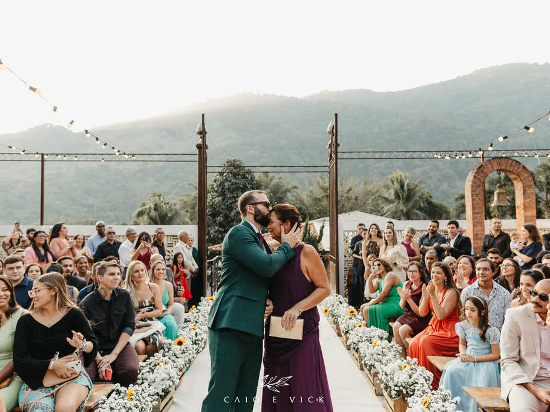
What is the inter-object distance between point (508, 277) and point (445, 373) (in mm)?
1619

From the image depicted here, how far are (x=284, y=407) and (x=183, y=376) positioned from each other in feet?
8.30

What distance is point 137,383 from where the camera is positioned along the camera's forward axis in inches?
158

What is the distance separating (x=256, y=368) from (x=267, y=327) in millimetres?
276

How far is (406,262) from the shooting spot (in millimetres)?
6953

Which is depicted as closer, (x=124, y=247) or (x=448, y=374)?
(x=448, y=374)

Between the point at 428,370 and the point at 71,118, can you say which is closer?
the point at 428,370

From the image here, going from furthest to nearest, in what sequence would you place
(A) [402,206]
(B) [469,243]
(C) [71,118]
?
(A) [402,206], (C) [71,118], (B) [469,243]

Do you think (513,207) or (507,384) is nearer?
(507,384)

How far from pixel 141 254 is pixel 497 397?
19.0 ft

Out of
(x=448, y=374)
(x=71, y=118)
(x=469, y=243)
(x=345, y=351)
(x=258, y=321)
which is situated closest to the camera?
(x=258, y=321)

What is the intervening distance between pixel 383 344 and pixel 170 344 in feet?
7.49

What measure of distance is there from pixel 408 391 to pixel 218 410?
5.43 feet

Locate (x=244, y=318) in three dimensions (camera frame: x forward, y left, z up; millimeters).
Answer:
(2912, 194, -705)

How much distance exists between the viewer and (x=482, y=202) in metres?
9.97

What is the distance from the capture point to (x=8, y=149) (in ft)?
258

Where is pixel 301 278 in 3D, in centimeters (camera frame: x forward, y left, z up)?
(308, -18, -48)

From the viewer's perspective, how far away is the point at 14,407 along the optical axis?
10.8 feet

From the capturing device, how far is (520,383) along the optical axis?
2946mm

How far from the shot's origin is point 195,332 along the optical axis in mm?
6131

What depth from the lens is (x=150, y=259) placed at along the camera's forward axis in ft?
23.1

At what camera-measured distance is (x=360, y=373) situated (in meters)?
5.38

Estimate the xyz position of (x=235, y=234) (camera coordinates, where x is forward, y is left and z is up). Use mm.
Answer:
(3015, 260, -183)
